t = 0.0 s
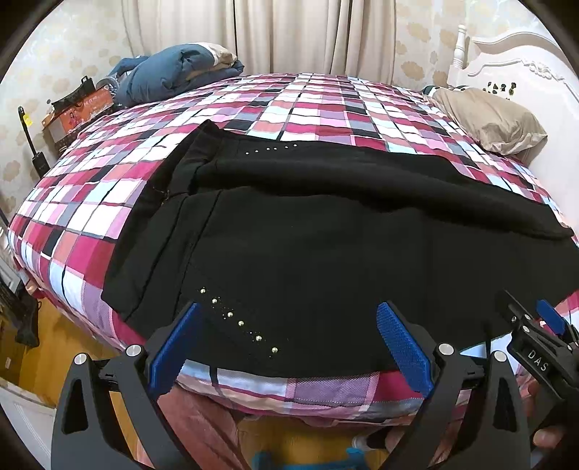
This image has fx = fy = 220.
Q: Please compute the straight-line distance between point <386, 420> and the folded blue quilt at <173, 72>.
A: 123.9cm.
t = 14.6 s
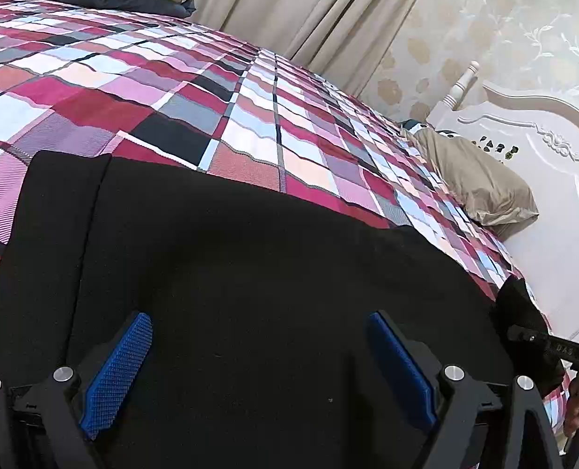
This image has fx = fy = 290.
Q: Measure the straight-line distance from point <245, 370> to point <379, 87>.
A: 180.8cm.
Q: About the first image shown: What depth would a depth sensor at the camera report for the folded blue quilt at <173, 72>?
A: 67.0cm.
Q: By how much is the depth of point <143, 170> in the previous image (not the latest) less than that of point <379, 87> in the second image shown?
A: 120.9cm.
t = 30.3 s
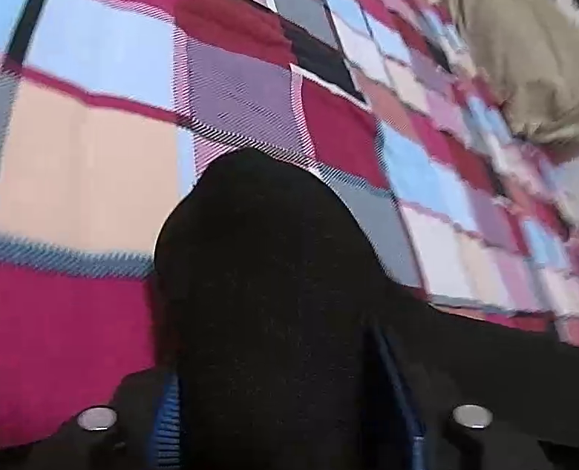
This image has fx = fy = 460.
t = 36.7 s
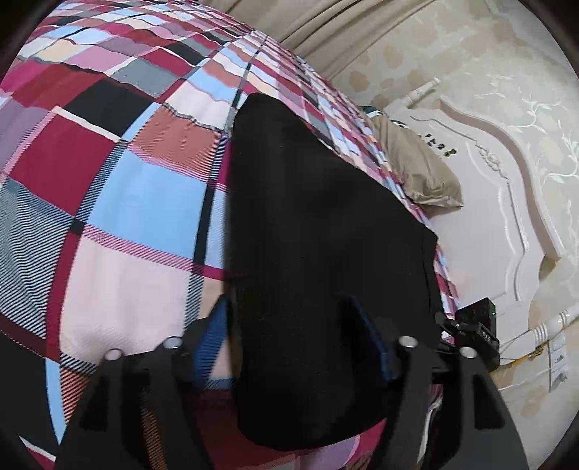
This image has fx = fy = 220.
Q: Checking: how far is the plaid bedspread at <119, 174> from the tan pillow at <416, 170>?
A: 82.7cm.
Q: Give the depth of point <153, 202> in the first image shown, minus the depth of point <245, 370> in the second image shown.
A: 12.7cm.
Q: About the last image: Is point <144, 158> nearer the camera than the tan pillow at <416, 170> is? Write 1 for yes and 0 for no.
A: 1
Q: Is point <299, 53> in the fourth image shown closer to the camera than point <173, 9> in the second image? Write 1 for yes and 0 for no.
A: 0
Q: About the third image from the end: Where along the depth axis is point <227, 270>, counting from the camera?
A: 13.0cm.
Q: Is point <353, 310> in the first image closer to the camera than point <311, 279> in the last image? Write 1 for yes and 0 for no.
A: 0
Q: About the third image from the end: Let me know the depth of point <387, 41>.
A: 133.2cm.
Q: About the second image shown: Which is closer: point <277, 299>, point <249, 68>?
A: Point <277, 299>.
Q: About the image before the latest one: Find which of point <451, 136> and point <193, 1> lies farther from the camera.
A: Point <451, 136>.
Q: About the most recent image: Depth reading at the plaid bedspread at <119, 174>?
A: 9.3cm.
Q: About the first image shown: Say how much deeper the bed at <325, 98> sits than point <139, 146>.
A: 19.6cm.
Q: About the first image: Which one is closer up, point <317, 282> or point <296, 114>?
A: Point <317, 282>.
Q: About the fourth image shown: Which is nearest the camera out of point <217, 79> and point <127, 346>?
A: Point <127, 346>.
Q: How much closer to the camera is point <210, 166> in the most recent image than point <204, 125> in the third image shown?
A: 2.6cm.
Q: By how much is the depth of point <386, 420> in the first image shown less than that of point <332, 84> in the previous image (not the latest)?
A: 10.3cm.
